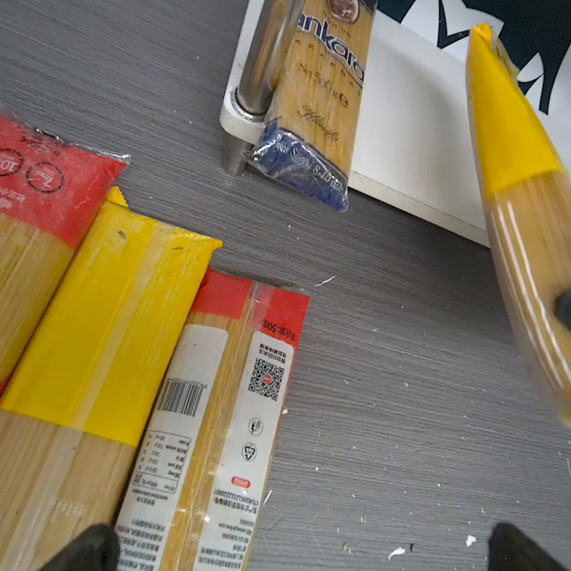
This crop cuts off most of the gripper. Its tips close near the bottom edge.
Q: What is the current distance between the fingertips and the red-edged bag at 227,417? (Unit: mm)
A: 158 mm
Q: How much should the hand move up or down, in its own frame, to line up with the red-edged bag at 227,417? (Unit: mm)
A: down: 70 mm
